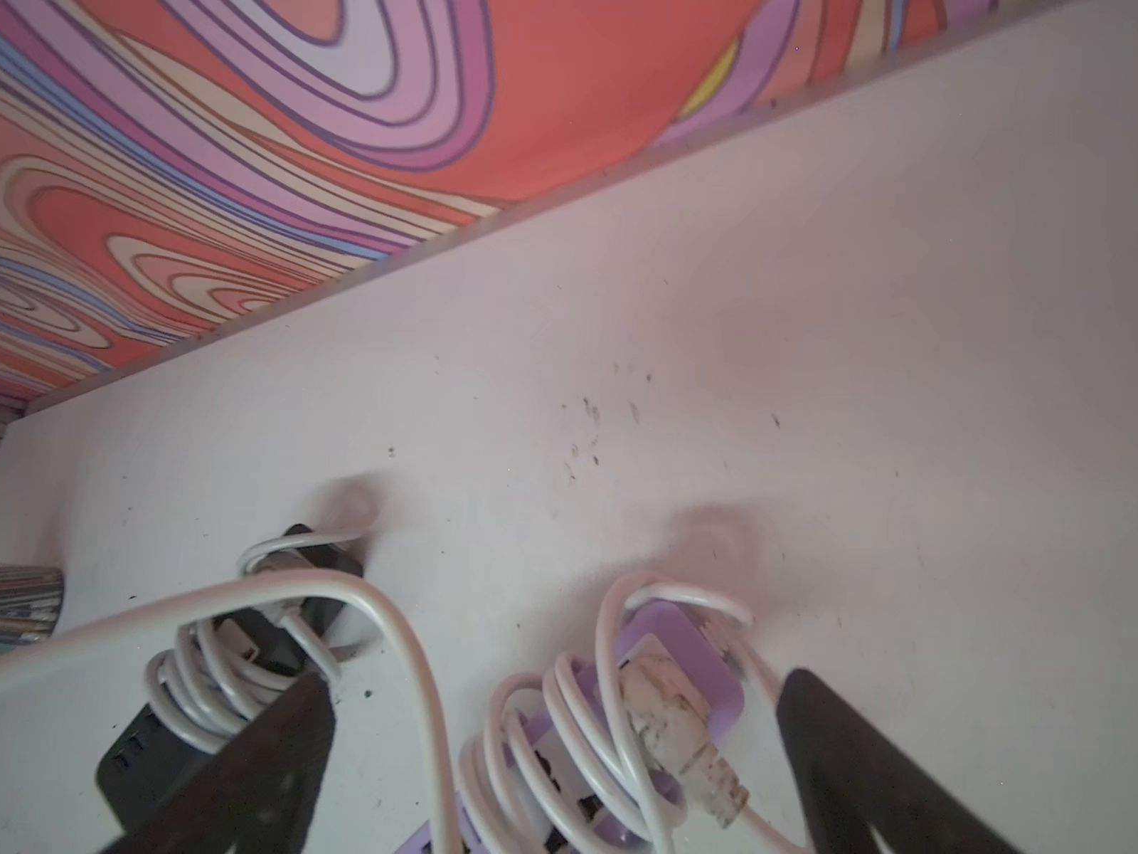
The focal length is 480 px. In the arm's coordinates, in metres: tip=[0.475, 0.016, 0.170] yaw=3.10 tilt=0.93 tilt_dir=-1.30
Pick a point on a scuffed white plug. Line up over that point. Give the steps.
Scuffed white plug: pixel (663, 701)
Where the gripper would land: (648, 677)
Error right in the image ≈ 0.005 m
Error up in the image ≈ -0.007 m
Image right, in the arm's axes = (cos(yaw), sin(yaw)) = (cos(3.10), sin(3.10)) = (-0.999, 0.042)
Image up, in the arm's axes = (-sin(yaw), cos(yaw)) = (-0.042, -0.999)
Move = error right * image right + error up * image up = 0.005 * (-0.999, 0.042) + (-0.007) * (-0.042, -0.999) = (-0.005, 0.007) m
Target = tip + move = (0.475, 0.016) + (-0.005, 0.007) = (0.470, 0.023) m
Length of the move = sqrt((-0.005)^2 + 0.007^2) = 0.009 m
Lined up already (within 0.02 m)? 0.009 < 0.02, so yes
